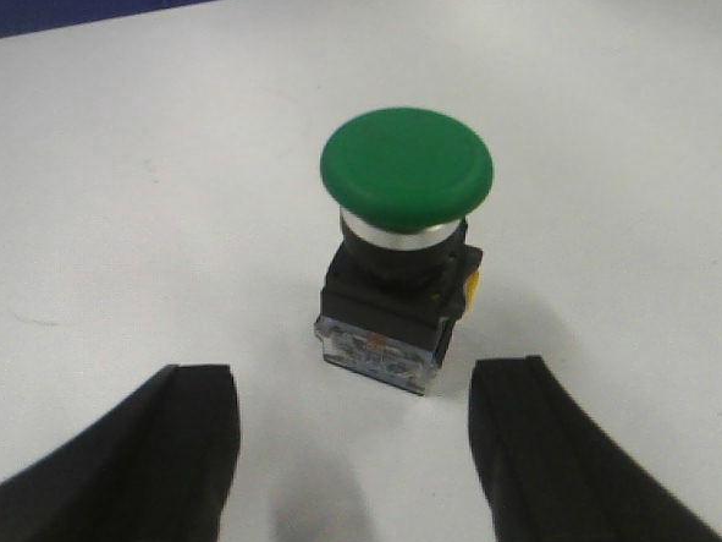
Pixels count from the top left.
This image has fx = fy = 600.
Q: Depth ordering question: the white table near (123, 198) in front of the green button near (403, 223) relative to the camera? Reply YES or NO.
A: NO
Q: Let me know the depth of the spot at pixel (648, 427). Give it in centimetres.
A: 16.8cm or so.
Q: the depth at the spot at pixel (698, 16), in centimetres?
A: It's 32.2cm away.
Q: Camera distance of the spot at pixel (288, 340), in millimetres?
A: 183mm, roughly.
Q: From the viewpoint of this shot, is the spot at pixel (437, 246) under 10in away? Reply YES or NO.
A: YES
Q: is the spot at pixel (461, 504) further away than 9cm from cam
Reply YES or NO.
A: YES
